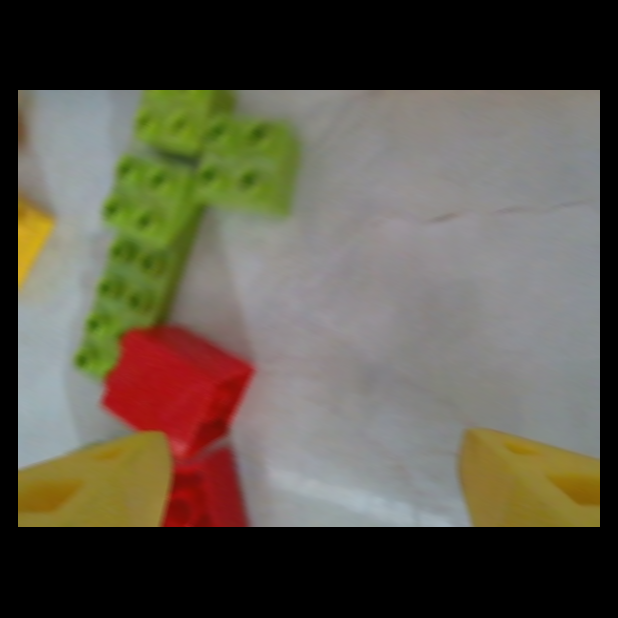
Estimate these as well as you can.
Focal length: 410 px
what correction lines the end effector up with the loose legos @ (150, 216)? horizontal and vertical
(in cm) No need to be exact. left 6, up 3
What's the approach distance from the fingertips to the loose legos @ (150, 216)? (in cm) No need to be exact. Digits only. 8
